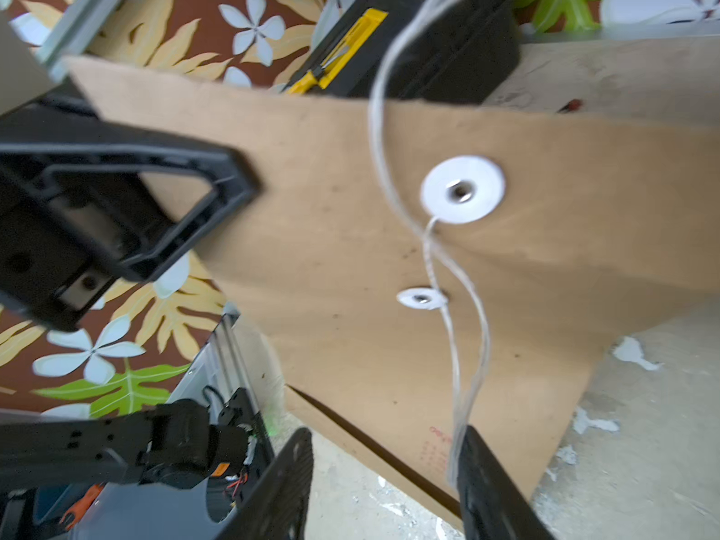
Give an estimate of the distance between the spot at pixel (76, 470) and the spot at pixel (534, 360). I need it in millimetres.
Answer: 455 millimetres
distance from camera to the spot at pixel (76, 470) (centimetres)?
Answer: 34.3 centimetres
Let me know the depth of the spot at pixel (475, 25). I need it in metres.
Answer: 0.391 metres
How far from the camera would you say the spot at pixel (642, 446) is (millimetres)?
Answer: 222 millimetres
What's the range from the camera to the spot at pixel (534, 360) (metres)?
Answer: 0.156 metres
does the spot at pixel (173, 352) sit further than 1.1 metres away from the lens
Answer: no
